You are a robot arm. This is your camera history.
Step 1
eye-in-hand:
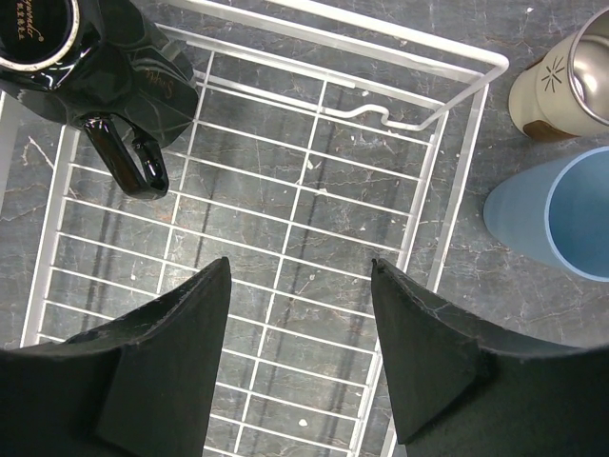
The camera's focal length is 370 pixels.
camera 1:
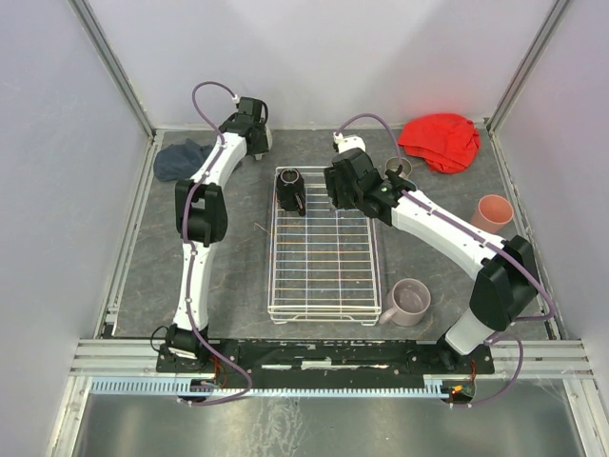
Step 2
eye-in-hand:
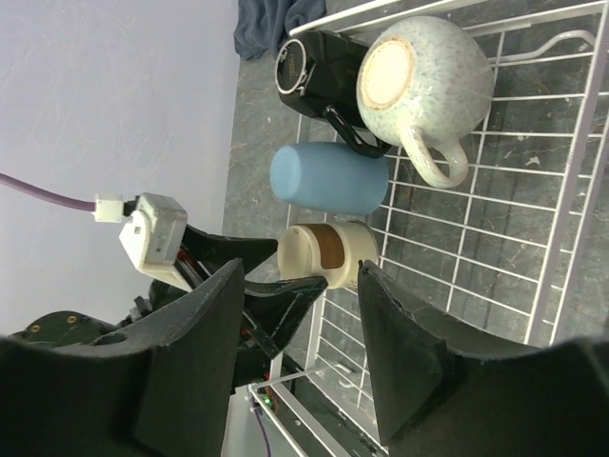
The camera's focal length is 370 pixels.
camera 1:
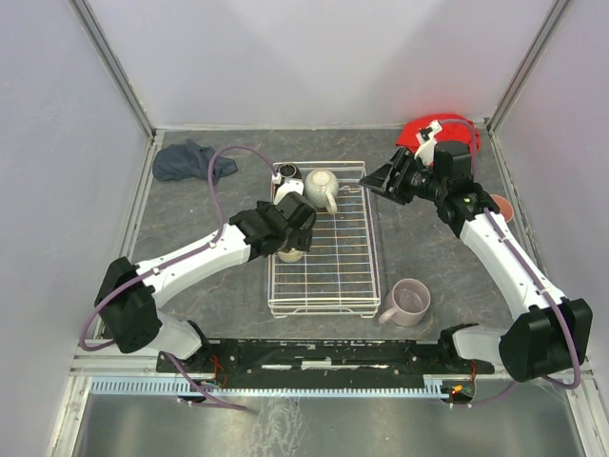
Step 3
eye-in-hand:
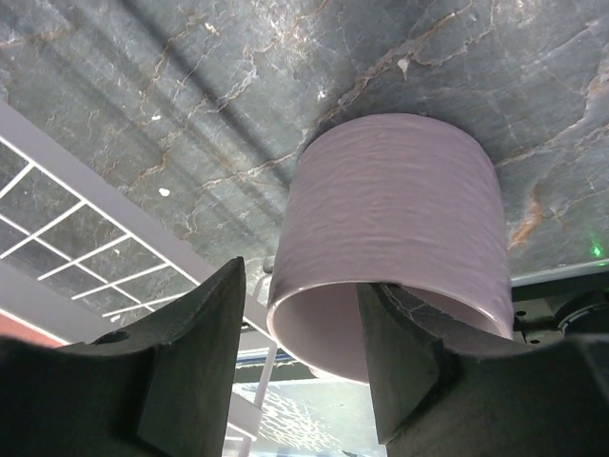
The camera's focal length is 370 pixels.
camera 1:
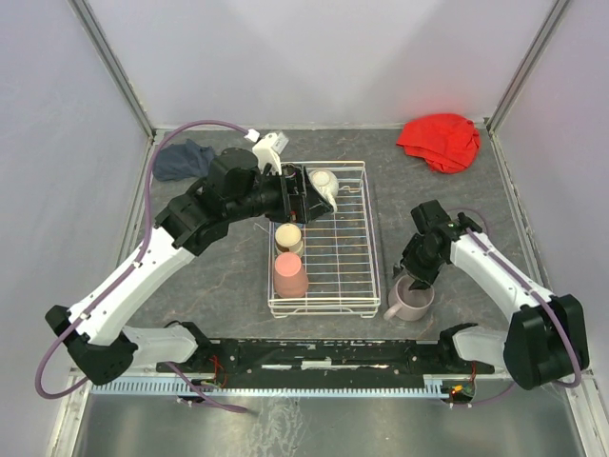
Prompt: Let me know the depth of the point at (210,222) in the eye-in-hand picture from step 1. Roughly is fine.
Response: 0.32 meters

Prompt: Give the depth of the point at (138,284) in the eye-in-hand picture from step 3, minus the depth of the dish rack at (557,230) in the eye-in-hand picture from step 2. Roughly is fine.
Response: 0.12 meters

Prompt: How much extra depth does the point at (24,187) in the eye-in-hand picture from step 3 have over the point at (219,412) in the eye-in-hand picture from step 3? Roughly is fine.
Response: 0.15 meters

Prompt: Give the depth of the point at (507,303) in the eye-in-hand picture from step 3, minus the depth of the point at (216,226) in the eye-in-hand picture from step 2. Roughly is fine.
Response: -0.76 meters

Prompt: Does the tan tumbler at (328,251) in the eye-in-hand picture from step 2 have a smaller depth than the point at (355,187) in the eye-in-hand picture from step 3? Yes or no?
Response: No

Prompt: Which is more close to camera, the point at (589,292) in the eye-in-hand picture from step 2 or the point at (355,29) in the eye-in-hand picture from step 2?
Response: The point at (589,292) in the eye-in-hand picture from step 2

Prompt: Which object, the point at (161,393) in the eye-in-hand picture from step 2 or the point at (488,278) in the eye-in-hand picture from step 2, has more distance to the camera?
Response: The point at (488,278) in the eye-in-hand picture from step 2

